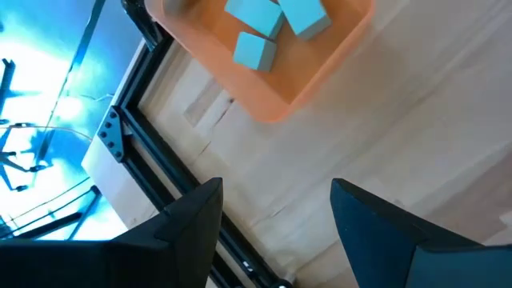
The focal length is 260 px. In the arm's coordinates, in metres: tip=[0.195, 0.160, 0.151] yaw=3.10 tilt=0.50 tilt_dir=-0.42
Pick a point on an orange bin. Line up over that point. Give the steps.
Orange bin: pixel (321, 72)
Spot straight below the gripper: (345, 140)
Error right in the image ~ -0.009 m
Error up in the image ~ 0.060 m
Image right, in the arm's axes = (cos(yaw), sin(yaw)) = (cos(3.10), sin(3.10)) = (-0.999, 0.042)
Image up, in the arm's axes = (-sin(yaw), cos(yaw)) = (-0.042, -0.999)
Move = error right * image right + error up * image up = -0.009 * (-0.999, 0.042) + 0.060 * (-0.042, -0.999) = (0.006, -0.060) m
Goal = tip + move = (0.195, 0.160) + (0.006, -0.060) = (0.201, 0.100) m
Distance to move = sqrt(0.006**2 + (-0.060)**2) = 0.060 m
Already lined up (within 0.02 m)? 0.060 >= 0.02, so no
